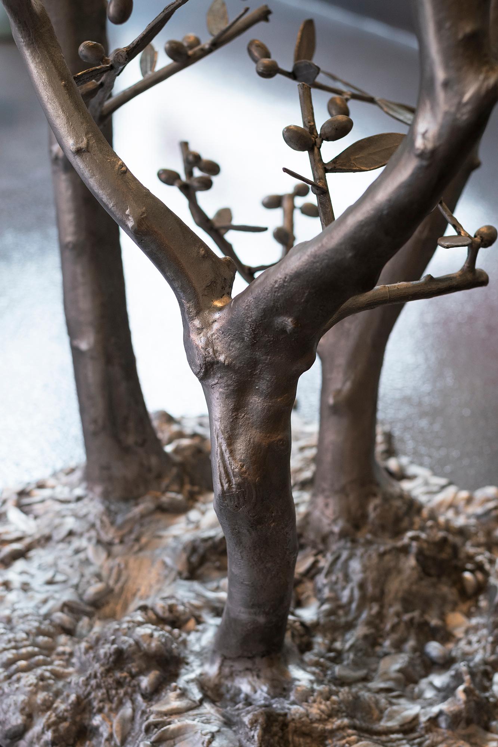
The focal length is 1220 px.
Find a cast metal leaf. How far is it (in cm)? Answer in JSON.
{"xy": [365, 154], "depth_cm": 59.2}
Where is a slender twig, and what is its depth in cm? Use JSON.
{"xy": [188, 62], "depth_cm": 72.5}
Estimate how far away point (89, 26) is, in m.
0.769
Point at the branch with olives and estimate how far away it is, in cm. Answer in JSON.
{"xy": [197, 210], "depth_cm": 75.2}
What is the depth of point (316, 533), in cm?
82.2
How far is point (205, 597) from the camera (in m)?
0.766
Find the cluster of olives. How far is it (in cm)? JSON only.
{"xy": [327, 129], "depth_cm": 58.4}
